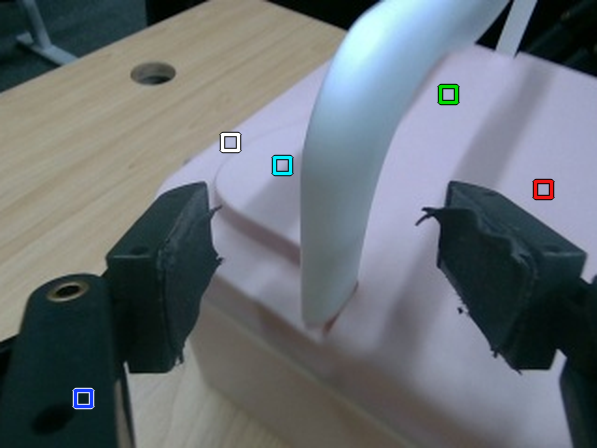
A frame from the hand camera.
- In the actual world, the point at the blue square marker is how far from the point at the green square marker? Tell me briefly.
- Roughly 23.4cm in a straight line.
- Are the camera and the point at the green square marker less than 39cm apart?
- yes
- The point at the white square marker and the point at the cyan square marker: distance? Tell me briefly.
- 3.1cm
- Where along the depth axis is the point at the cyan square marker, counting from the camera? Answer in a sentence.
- I'd estimate 18.5cm.
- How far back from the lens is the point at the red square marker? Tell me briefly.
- Around 18.7cm.
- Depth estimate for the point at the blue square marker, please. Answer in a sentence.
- It's roughly 5.1cm from the lens.
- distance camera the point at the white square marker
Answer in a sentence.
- The camera is 19.7cm from the point at the white square marker.
